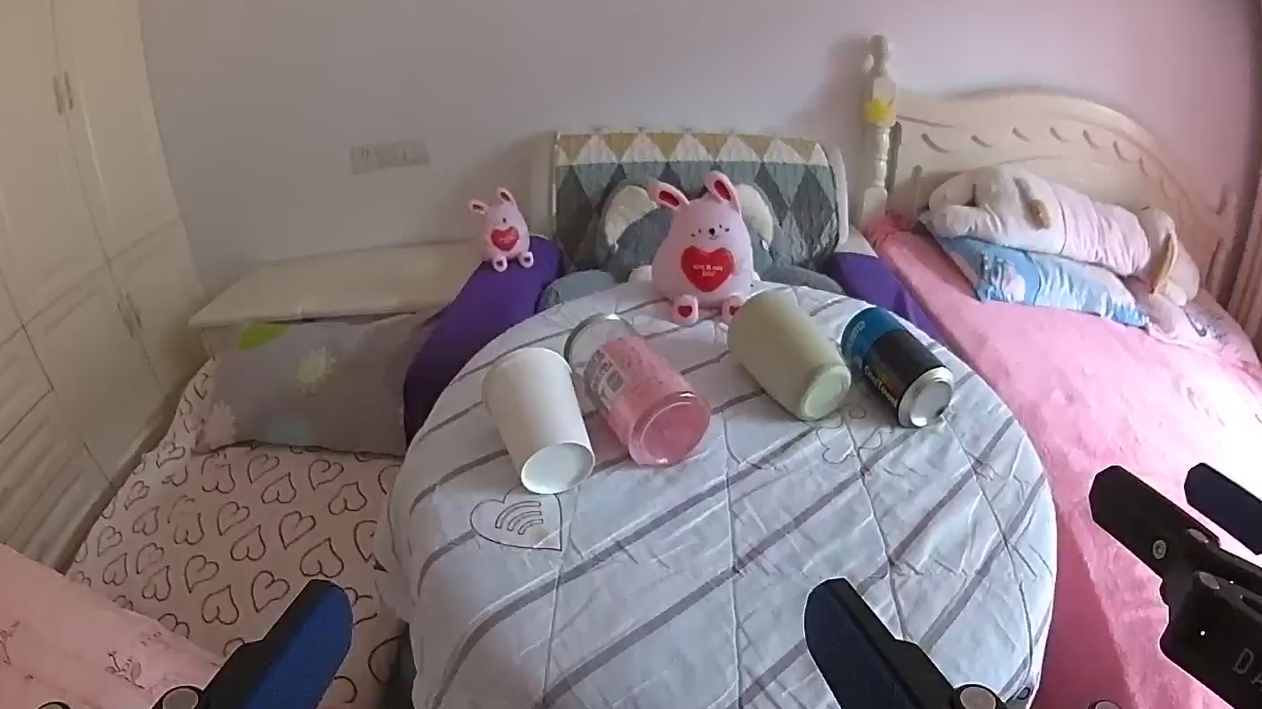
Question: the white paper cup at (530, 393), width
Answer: About 6.0 centimetres

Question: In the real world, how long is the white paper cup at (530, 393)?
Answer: About 11.2 centimetres

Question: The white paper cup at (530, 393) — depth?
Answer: About 39.2 centimetres

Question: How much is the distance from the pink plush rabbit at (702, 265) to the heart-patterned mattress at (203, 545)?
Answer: About 106.0 centimetres

